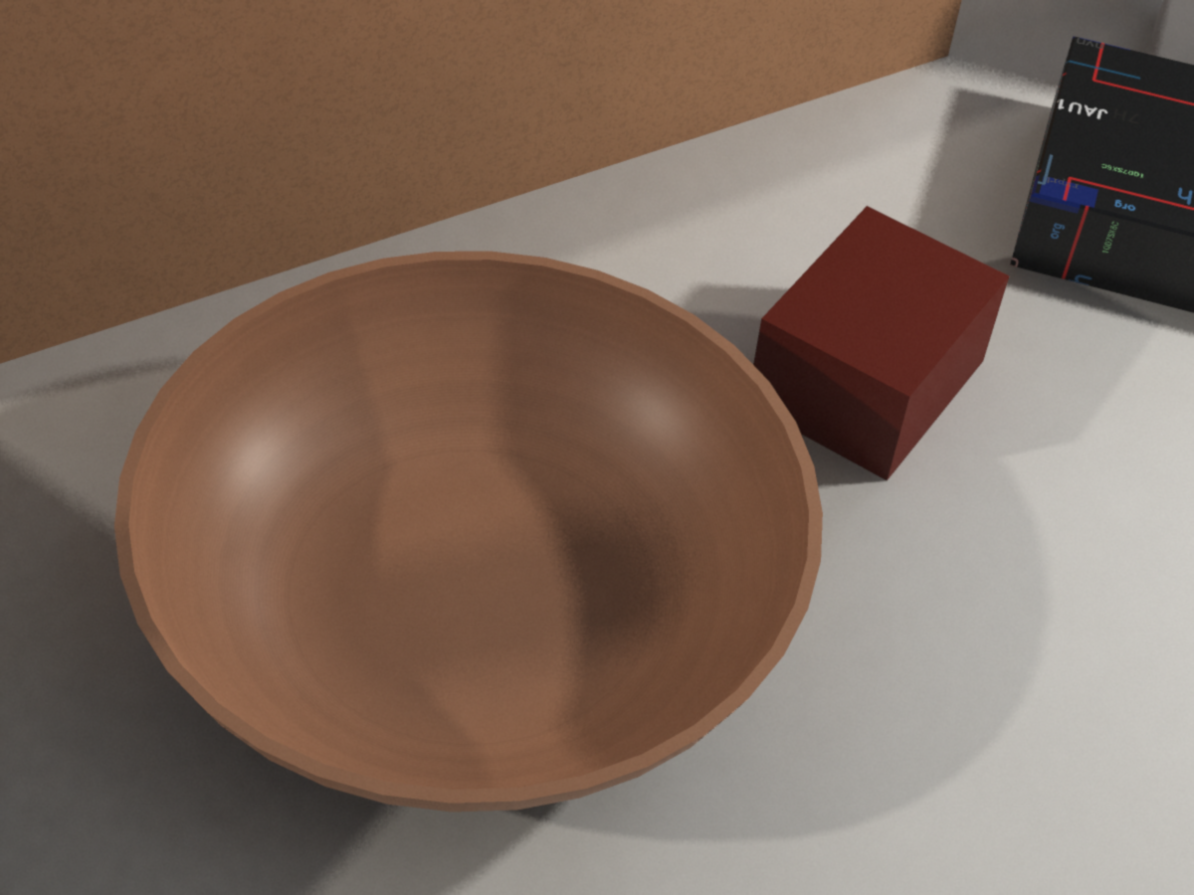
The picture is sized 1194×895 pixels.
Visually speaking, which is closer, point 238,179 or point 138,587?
point 138,587

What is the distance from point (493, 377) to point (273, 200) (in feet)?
0.249

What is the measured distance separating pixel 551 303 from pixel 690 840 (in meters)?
0.137

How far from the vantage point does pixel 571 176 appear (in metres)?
0.557

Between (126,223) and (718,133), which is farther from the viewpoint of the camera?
(718,133)

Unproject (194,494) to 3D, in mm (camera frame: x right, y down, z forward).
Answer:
(-91, 11, 449)

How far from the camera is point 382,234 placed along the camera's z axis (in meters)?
0.535

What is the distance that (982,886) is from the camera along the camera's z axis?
420 mm

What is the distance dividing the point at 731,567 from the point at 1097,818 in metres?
0.097

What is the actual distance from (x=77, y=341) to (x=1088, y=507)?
25.8 centimetres

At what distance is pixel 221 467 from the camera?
45.7 centimetres

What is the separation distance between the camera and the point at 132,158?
47.4 cm

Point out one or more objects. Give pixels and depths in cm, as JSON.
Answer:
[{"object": "block", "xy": [879, 339], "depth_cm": 48.0}]

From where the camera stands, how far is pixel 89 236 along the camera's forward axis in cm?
48.4

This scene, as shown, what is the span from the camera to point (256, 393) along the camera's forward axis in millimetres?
466

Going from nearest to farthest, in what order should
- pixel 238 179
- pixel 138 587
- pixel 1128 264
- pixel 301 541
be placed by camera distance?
pixel 138 587 < pixel 301 541 < pixel 238 179 < pixel 1128 264

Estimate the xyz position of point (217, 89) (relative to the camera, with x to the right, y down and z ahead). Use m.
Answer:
(-0.091, -0.085, 0.472)

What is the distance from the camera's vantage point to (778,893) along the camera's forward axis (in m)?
0.416
